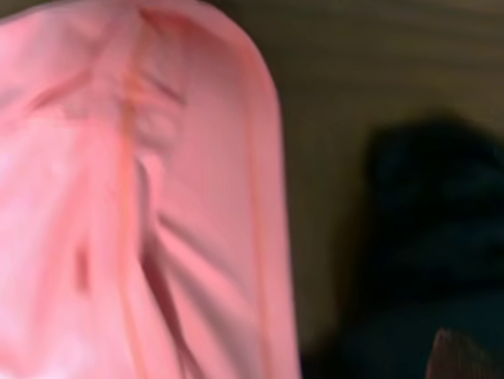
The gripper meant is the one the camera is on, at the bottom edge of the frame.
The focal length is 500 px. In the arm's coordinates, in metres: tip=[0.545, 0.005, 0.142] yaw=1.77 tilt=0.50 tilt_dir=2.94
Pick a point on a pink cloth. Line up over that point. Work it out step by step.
Pink cloth: pixel (13, 181)
Spot straight below the gripper: (132, 264)
Offset right in the image ≈ -0.054 m
Offset up in the image ≈ 0.039 m
Image right, in the arm's axes = (cos(yaw), sin(yaw)) = (cos(1.77), sin(1.77)) = (-0.198, 0.980)
Image up, in the arm's axes = (-sin(yaw), cos(yaw)) = (-0.980, -0.198)
Move = offset right · image right + offset up · image up = -0.054 · (-0.198, 0.980) + 0.039 · (-0.980, -0.198) = (-0.028, -0.061) m
Target = tip + move = (0.545, 0.005) + (-0.028, -0.061) = (0.517, -0.056) m
Length of the move = √((-0.028)² + (-0.061)²) = 0.067 m
Lined up to begin with (within 0.02 m)? 0.067 ≥ 0.02, so no
